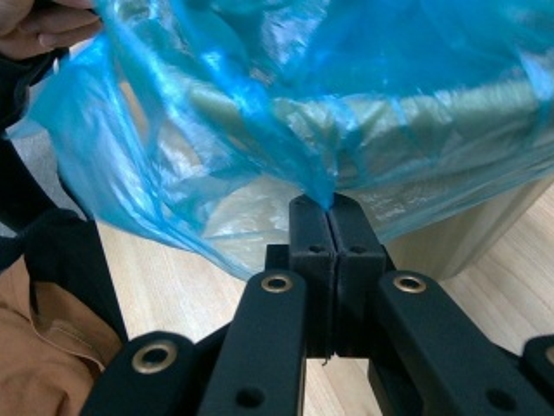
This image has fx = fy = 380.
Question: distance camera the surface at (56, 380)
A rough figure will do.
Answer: 280 mm.

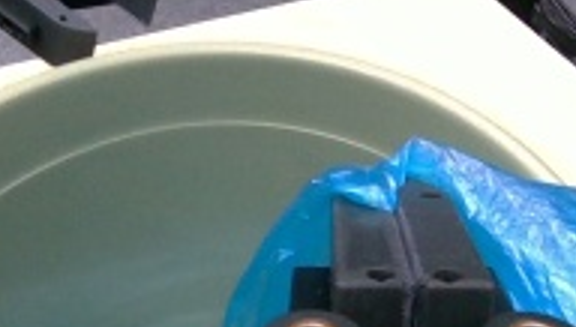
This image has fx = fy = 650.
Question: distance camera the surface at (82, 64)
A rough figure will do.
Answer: 223 mm.

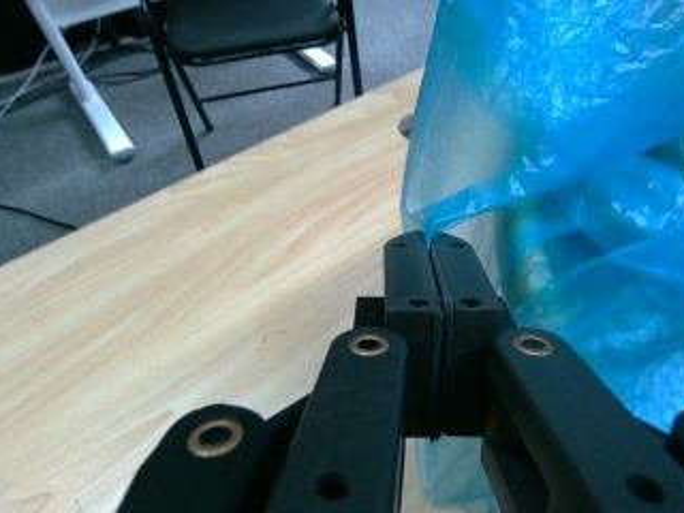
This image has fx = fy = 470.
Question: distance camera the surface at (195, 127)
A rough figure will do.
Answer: 1542 mm.

